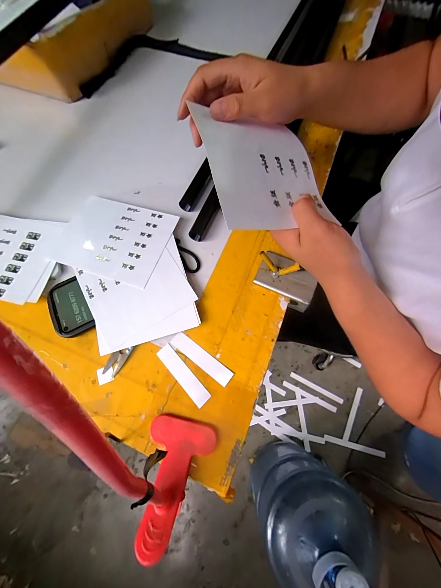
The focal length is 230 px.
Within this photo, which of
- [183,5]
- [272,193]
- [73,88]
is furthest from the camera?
[183,5]

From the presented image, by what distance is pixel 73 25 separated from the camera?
40.5cm

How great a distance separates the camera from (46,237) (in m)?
0.34

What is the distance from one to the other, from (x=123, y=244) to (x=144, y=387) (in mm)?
202

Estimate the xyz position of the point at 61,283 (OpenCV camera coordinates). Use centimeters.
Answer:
(-22.1, -1.5, 31.5)

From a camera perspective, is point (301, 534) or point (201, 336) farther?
point (301, 534)

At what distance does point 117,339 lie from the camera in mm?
284

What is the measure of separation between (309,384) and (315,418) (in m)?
0.13

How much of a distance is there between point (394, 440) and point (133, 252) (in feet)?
3.76

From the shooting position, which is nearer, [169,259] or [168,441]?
[168,441]

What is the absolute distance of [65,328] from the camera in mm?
291

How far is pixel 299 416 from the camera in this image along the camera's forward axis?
0.91 metres

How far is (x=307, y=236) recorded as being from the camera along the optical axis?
0.668ft

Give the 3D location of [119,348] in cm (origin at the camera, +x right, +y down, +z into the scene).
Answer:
(-12.7, 6.8, 28.2)

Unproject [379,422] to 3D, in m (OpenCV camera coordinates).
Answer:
(0.623, 0.506, 0.888)

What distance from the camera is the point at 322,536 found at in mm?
489

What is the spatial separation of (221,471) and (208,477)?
0.049ft

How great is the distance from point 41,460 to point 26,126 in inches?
41.82

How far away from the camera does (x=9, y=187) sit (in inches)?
15.42

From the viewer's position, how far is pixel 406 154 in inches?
9.89

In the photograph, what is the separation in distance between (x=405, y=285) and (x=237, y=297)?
188 mm

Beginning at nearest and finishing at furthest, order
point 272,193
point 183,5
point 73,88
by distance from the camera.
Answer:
point 272,193 < point 73,88 < point 183,5

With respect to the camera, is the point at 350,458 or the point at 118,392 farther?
the point at 350,458
